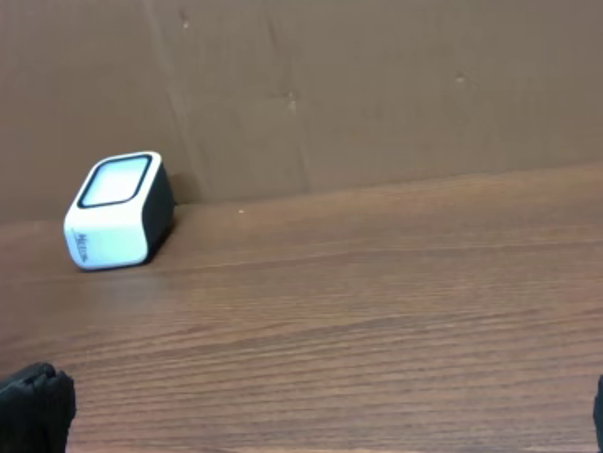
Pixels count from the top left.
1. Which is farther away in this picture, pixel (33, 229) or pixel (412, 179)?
pixel (33, 229)
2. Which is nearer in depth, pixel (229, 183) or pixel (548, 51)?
pixel (548, 51)
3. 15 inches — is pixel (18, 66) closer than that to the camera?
No.
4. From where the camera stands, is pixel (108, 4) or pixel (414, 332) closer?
pixel (414, 332)
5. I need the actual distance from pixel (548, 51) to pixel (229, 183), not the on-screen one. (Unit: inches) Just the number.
16.0
